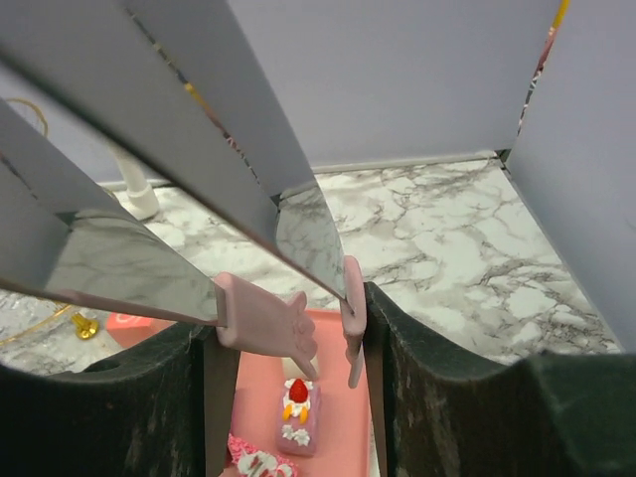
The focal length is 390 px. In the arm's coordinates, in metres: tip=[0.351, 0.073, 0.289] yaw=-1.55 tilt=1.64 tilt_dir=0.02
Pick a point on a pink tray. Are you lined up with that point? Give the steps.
Pink tray: pixel (341, 456)
Going straight down, the gripper lands at: (327, 476)
Error right in the image ≈ 0.012 m
Error up in the image ≈ 0.016 m
Image right, in the arm's axes = (cos(yaw), sin(yaw)) = (cos(-1.55), sin(-1.55)) = (0.021, -1.000)
Image up, in the arm's axes = (-sin(yaw), cos(yaw)) = (1.000, 0.021)
Move = error right × image right + error up × image up = 0.012 × (0.021, -1.000) + 0.016 × (1.000, 0.021) = (0.016, -0.012) m
Goal = tip + move = (0.351, 0.073) + (0.016, -0.012) = (0.367, 0.061) m
Length of the move = √(0.016² + (-0.012)²) = 0.02000 m
Lined up (within 0.02 m)? 0.02000 ≥ 0.02, so no
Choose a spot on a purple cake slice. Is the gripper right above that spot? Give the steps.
Purple cake slice: pixel (299, 406)
Going straight down, the gripper lands at: (327, 476)
Error right in the image ≈ -0.022 m
Error up in the image ≈ 0.042 m
Image right, in the arm's axes = (cos(yaw), sin(yaw)) = (cos(-1.55), sin(-1.55)) = (0.021, -1.000)
Image up, in the arm's axes = (-sin(yaw), cos(yaw)) = (1.000, 0.021)
Move = error right × image right + error up × image up = -0.022 × (0.021, -1.000) + 0.042 × (1.000, 0.021) = (0.042, 0.023) m
Goal = tip + move = (0.351, 0.073) + (0.042, 0.023) = (0.393, 0.096) m
Length of the move = √(0.042² + 0.023²) = 0.048 m
Lined up (within 0.02 m)? 0.048 ≥ 0.02, so no
